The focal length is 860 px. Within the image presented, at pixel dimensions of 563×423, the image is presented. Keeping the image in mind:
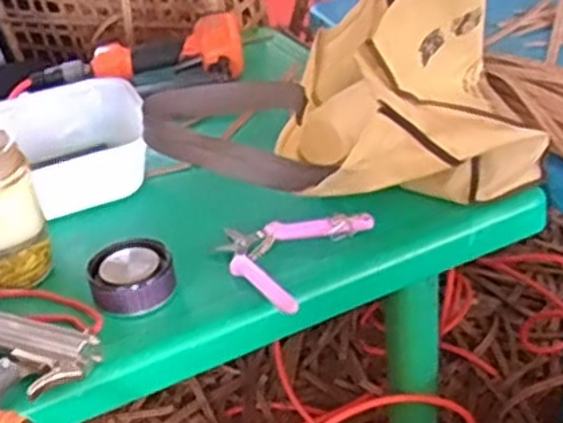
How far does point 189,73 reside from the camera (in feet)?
3.616

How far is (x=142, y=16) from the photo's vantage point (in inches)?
56.71

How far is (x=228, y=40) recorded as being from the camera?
1.119m

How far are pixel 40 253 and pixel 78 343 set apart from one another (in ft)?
0.501

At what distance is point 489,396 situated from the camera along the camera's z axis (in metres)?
1.207

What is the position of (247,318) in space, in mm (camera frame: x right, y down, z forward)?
(-29, 89, 700)

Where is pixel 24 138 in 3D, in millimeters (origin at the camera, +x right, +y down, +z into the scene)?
(-298, -84, 974)

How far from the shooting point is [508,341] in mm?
1310

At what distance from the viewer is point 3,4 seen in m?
1.601

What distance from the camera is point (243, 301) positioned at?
71.9 centimetres

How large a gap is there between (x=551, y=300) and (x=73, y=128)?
0.832m

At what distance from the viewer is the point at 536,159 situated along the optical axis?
830 millimetres

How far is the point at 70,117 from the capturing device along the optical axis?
97.7cm

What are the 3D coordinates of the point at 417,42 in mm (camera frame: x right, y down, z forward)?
(117, -147, 769)

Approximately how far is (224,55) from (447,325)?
54.8cm
